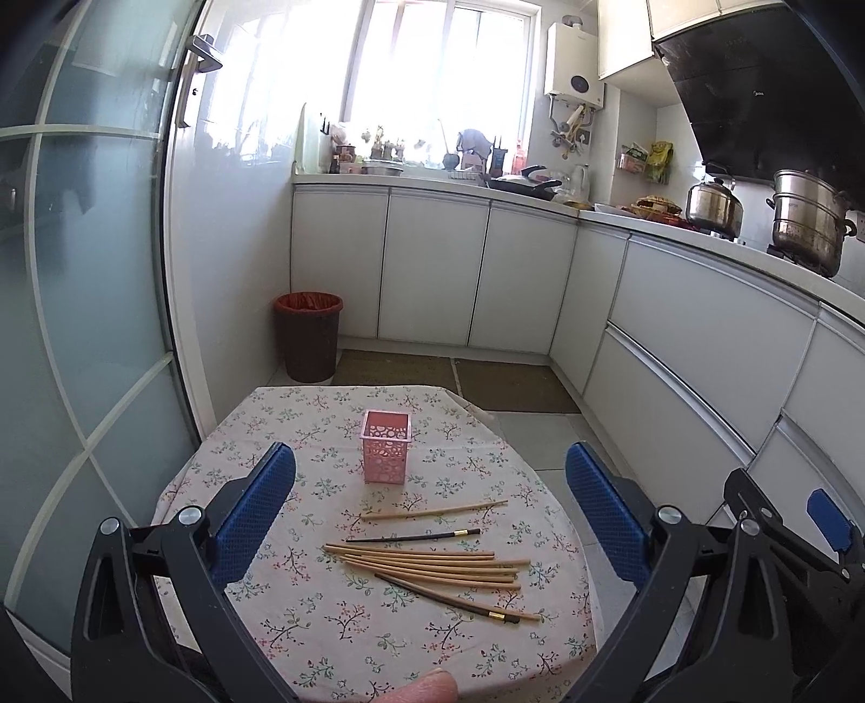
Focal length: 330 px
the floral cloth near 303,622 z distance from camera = 28.0 cm
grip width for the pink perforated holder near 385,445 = 7.0 cm
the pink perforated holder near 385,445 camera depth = 48.9 cm
